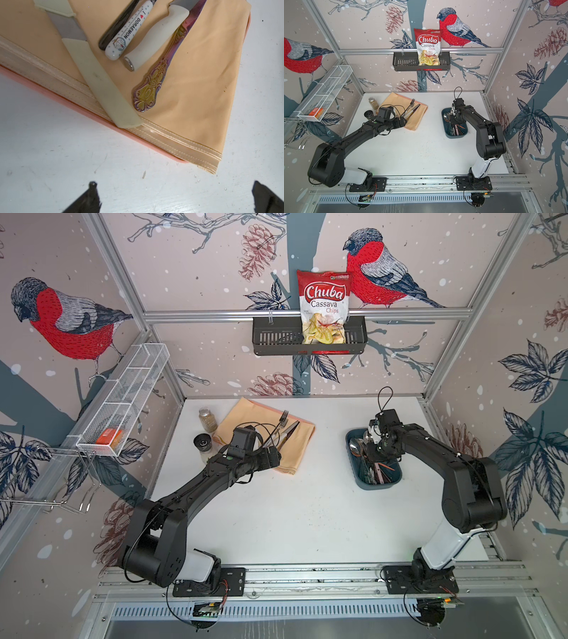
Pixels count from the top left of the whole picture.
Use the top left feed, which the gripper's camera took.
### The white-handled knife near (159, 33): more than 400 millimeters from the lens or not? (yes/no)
no

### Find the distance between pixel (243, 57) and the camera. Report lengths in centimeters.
Roughly 24.3 centimeters.

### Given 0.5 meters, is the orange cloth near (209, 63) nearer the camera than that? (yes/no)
yes

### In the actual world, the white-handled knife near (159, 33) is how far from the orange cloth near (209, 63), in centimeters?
Just about 8.3 centimeters.

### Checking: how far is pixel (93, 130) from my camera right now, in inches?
7.2 inches or so.

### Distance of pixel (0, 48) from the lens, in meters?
It's roughly 0.163 meters from the lens.

